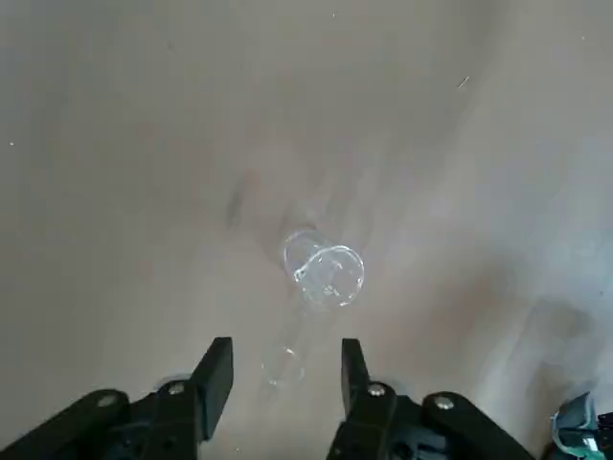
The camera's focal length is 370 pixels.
[request] Sideways move to line up with the upright test tube at <321, 271>, please.
[reply] Right by 1.7 cm
[request] From the tips of the fingers, how far forward along the approach axis is the upright test tube at <321, 271>?
[reply] 16.9 cm
